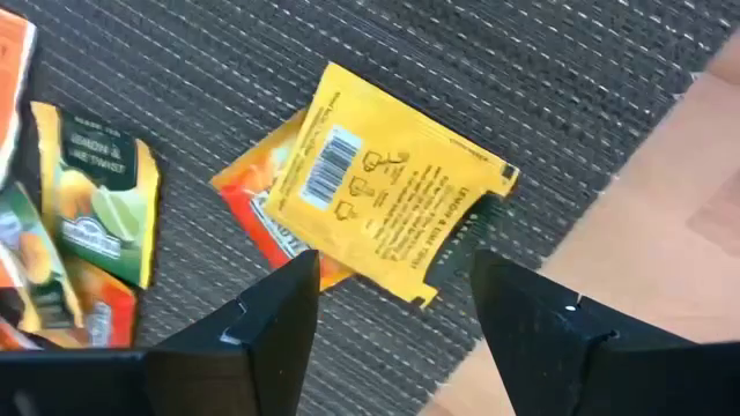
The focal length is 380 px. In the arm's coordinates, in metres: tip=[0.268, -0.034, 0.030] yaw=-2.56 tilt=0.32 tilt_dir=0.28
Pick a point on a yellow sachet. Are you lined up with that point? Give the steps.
Yellow sachet: pixel (387, 190)
Where the gripper would land: (423, 231)
Error right in the image ≈ -0.013 m
Error up in the image ≈ 0.016 m
Image right, in the arm's axes = (cos(yaw), sin(yaw)) = (cos(-2.56), sin(-2.56)) = (-0.836, -0.549)
Image up, in the arm's axes = (-sin(yaw), cos(yaw)) = (0.549, -0.836)
Move = error right × image right + error up × image up = -0.013 × (-0.836, -0.549) + 0.016 × (0.549, -0.836) = (0.020, -0.006) m
New position = tip + move = (0.268, -0.034) + (0.020, -0.006) = (0.288, -0.040) m
Distance to move = √(0.020² + (-0.006)²) = 0.021 m
Lined up (within 0.02 m)? 0.021 ≥ 0.02, so no
